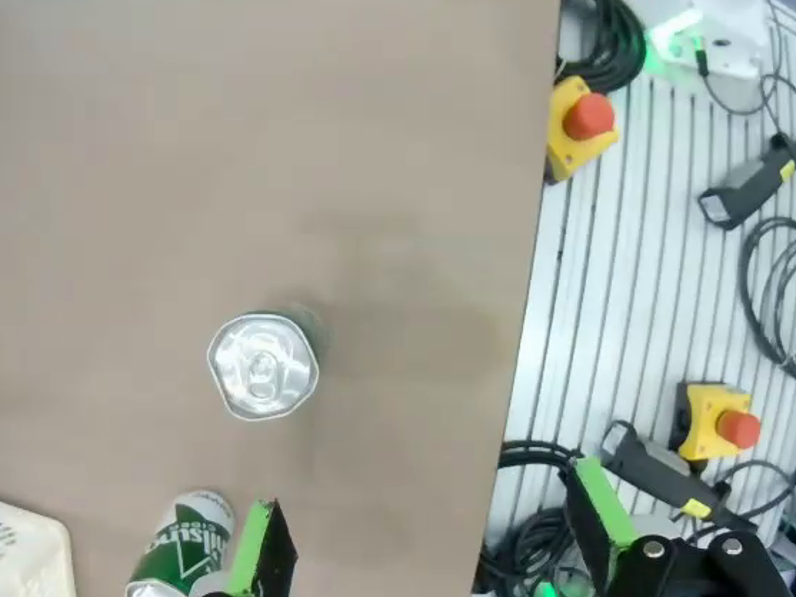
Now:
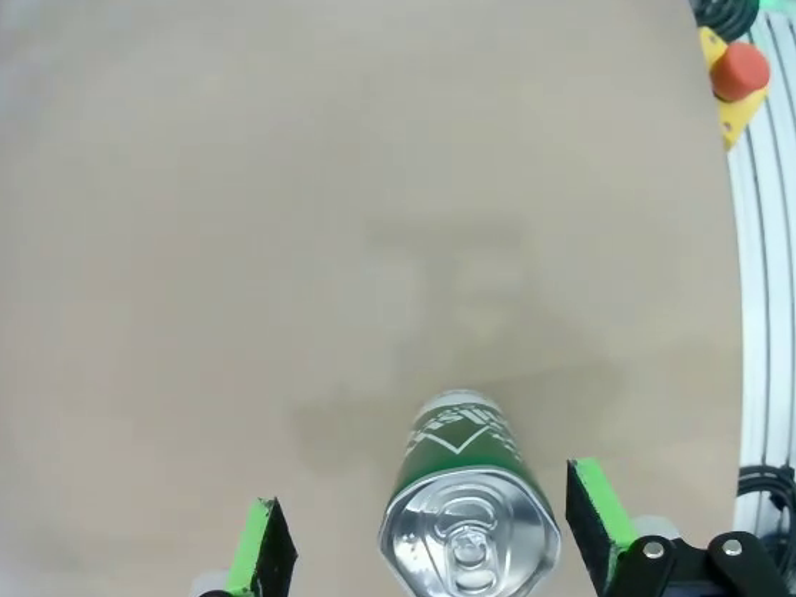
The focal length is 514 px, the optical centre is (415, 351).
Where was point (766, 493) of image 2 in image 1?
[555, 469]
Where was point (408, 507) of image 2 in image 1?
[230, 334]
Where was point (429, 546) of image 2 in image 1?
[237, 355]
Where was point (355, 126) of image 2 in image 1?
[268, 99]
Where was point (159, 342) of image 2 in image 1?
[85, 227]
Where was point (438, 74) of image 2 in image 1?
[338, 74]
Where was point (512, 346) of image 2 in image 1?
[341, 281]
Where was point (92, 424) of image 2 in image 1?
[15, 285]
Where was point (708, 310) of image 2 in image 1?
[499, 288]
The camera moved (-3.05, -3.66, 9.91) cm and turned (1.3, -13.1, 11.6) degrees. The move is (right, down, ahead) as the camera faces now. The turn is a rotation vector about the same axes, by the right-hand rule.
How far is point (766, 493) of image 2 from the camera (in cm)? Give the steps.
Same point in image 1: (555, 469)
Lens distortion: too large to triangulate
Estimated depth ≈ 39.2 cm
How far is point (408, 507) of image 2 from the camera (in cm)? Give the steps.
Same point in image 1: (230, 334)
Lens distortion: too large to triangulate
Estimated depth ≈ 14.2 cm
